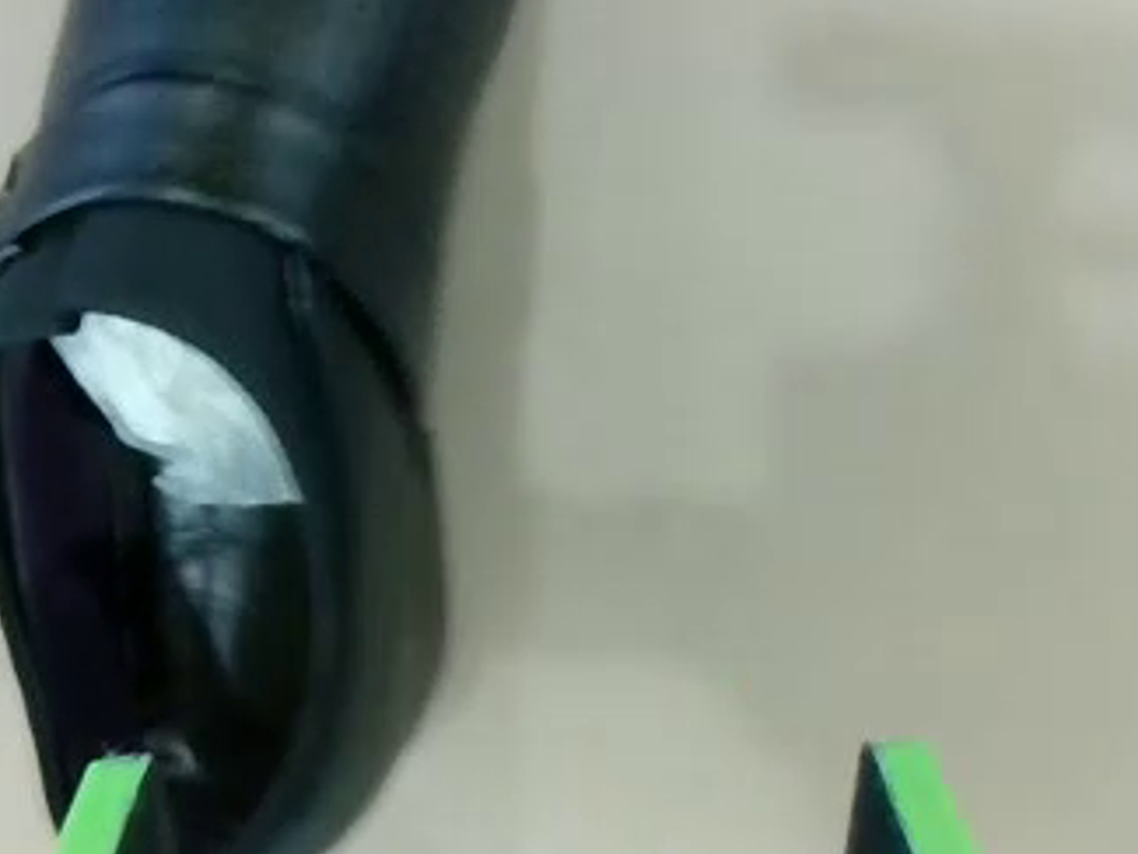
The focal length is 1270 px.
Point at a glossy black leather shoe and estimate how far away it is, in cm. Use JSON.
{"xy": [208, 271], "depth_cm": 17.4}
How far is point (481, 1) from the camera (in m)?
0.215
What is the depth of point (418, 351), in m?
0.209
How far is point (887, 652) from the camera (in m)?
0.253
